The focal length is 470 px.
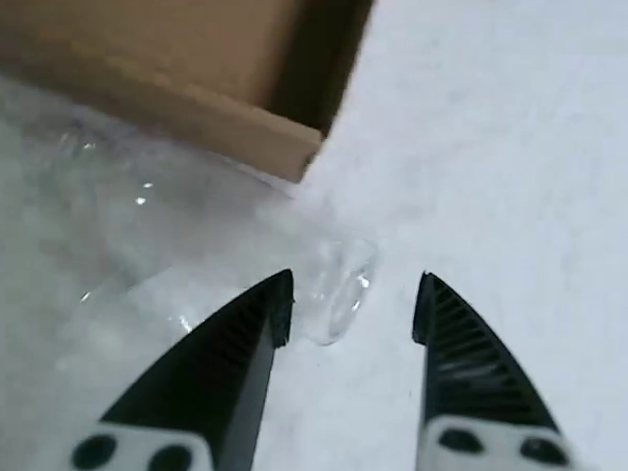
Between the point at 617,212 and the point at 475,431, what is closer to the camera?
the point at 475,431

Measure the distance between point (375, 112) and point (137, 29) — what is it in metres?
0.102

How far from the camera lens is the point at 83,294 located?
177 millimetres

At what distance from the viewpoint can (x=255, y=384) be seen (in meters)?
0.104

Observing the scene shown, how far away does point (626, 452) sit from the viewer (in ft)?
0.644

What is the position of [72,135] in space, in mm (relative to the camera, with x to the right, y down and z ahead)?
(-92, -38, 182)

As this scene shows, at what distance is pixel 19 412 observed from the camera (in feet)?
0.559

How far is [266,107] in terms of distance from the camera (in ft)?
0.638

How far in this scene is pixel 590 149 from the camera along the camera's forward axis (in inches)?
8.43

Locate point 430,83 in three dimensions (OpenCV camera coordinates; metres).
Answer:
(0.052, -0.068, 0.208)

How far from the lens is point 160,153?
18.5 cm

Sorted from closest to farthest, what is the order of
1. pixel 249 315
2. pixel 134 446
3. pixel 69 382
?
pixel 134 446
pixel 249 315
pixel 69 382

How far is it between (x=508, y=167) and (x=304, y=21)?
110 mm

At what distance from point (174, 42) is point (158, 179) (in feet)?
0.191

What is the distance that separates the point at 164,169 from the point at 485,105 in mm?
142

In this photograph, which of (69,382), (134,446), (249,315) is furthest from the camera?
(69,382)

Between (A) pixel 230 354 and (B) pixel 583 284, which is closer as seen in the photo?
(A) pixel 230 354

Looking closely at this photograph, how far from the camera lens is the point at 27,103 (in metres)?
0.182

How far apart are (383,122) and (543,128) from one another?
2.99 inches

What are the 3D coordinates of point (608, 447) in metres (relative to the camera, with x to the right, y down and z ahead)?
(0.126, 0.091, 0.195)

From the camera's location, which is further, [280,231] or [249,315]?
[280,231]

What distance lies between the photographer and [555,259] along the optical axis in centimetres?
20.3

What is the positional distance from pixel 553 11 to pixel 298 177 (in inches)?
6.09
